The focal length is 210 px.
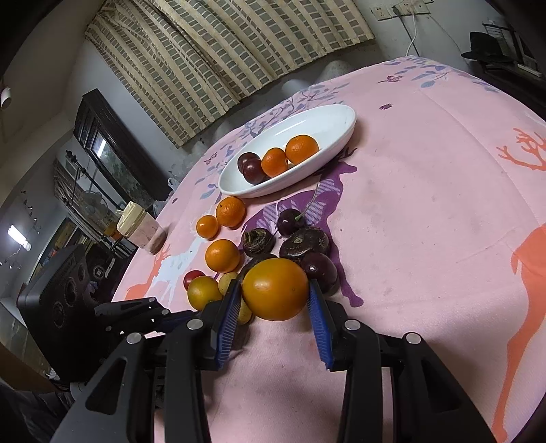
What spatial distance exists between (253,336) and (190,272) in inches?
4.74

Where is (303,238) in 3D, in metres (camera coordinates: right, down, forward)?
(0.024, 0.005, 0.173)

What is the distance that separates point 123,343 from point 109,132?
1.834 meters

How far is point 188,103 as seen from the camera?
107.4 centimetres

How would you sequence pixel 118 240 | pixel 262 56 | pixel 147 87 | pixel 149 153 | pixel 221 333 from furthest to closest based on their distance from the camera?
1. pixel 118 240
2. pixel 149 153
3. pixel 147 87
4. pixel 262 56
5. pixel 221 333

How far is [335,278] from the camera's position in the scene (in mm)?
138

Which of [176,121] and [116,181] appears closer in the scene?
[176,121]

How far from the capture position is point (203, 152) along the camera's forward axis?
1398 millimetres

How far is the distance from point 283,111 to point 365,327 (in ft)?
2.101

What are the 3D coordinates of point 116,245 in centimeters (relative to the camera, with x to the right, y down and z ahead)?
(-260.9, 21.2, 275.6)

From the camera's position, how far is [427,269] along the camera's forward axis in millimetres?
110

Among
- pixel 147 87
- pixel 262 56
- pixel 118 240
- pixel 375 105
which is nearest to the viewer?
pixel 375 105

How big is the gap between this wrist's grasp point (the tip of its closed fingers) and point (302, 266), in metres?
0.028

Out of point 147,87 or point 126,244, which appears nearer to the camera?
point 147,87

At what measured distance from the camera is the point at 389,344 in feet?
0.227

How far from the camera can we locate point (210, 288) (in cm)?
19.3

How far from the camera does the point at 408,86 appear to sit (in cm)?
27.1

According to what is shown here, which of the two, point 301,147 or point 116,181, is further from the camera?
point 116,181

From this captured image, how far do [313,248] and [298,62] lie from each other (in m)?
1.047

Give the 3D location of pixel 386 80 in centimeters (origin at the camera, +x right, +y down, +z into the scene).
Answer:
(27.1, -36.7, 35.3)

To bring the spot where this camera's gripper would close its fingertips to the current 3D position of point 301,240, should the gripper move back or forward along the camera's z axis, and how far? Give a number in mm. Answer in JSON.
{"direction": "forward", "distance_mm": 47}

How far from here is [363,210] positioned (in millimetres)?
175

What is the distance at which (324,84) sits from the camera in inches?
21.60

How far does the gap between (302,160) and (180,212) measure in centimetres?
36.4

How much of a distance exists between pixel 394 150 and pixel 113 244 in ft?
12.480

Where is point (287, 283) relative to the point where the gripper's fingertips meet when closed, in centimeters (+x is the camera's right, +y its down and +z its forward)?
(0.6, -1.0, -2.3)

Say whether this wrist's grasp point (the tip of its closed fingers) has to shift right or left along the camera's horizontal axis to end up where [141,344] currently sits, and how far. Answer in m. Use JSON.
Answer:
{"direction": "left", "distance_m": 0.052}
